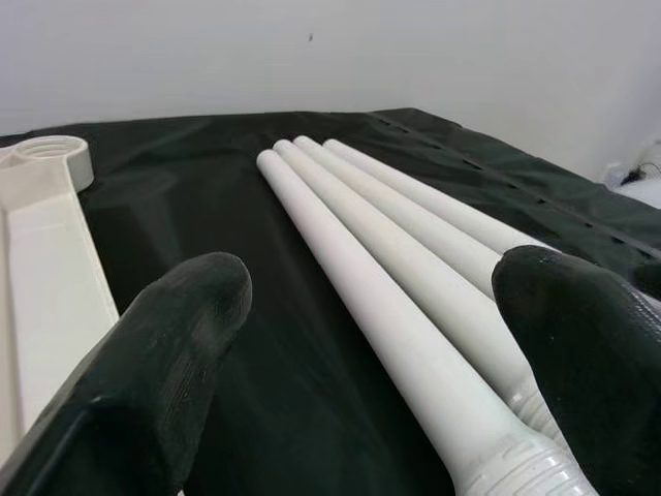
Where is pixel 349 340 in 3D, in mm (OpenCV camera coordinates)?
(5, 52, 235)

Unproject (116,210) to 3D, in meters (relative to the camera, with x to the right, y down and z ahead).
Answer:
(-0.178, -0.030, 0.329)

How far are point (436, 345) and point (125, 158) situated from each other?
1.179 ft

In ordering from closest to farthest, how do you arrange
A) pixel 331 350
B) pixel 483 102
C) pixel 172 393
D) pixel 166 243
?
pixel 172 393
pixel 331 350
pixel 166 243
pixel 483 102

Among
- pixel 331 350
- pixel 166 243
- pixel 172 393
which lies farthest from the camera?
pixel 166 243

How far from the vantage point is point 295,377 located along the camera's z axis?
0.208 metres

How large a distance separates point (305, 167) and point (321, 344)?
199mm

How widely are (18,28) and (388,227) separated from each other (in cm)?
41.1

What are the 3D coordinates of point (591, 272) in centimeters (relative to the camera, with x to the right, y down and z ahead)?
(4.5, 0.4, 7.5)

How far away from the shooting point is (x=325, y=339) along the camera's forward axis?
0.766 feet

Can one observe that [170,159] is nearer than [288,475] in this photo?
No

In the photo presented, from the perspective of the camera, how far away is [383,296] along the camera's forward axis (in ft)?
0.740

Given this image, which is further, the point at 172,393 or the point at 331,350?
the point at 331,350

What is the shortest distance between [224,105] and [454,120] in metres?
0.463

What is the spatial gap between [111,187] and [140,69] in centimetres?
19.2

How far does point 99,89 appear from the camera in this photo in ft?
1.509

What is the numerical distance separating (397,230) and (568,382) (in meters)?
0.214

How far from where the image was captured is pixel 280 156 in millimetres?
419

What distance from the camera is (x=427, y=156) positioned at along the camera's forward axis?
53.6 cm

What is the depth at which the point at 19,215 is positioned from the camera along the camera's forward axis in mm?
290

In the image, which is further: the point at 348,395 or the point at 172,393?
the point at 348,395

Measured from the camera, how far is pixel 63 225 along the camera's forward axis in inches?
11.12

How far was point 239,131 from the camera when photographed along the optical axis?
1.695 ft
